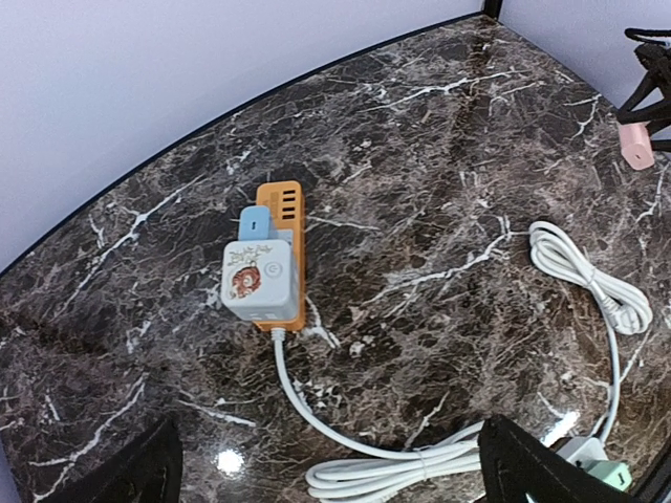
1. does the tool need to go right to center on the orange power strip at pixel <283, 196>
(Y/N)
N
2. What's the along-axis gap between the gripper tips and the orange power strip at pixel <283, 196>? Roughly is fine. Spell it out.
Thirty-one centimetres
